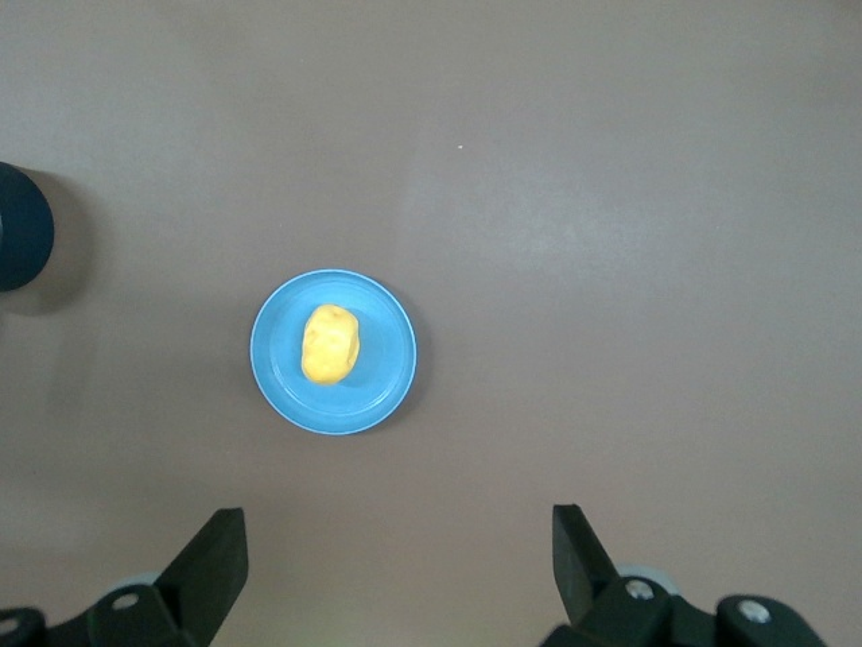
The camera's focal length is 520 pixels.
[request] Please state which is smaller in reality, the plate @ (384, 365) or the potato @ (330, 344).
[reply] The potato.
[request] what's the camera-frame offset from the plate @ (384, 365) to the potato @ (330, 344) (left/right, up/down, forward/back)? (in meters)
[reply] 0.055 meters left, 0.028 meters up and 0.050 meters back.
